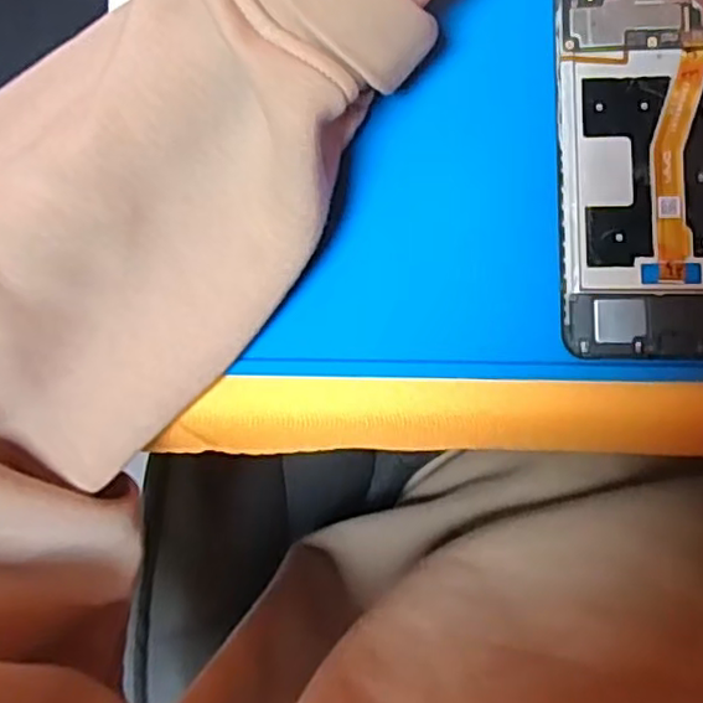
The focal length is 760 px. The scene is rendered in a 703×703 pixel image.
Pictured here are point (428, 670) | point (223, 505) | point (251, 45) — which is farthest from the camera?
point (223, 505)

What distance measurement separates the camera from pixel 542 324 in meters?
0.260

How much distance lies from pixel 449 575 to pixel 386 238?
17.0 centimetres

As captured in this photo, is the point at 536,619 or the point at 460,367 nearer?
the point at 460,367

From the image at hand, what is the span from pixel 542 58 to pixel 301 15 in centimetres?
9.3

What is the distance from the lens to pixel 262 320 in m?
0.267

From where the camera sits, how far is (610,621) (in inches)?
13.73

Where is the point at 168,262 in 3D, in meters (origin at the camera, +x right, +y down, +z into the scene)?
(-0.060, -0.032, 0.256)

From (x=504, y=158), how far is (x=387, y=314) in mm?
70

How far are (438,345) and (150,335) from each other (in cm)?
9.9

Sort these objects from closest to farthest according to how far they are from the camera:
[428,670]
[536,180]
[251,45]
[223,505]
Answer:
[251,45] < [536,180] < [428,670] < [223,505]

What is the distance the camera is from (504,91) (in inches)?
9.97

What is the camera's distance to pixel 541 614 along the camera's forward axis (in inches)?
13.84

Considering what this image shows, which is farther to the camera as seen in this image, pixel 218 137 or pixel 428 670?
pixel 428 670

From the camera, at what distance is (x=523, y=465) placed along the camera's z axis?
42.0 centimetres

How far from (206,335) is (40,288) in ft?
0.178

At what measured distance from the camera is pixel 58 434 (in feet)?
0.928

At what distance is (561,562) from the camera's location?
14.46 inches

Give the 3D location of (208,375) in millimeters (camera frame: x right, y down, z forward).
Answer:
(-49, 5, 279)

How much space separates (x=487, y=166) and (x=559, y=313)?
57 mm

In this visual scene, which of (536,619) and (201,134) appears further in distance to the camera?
(536,619)

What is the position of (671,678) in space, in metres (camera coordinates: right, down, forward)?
(0.129, 0.126, 0.324)

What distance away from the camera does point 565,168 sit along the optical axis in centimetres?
25.0
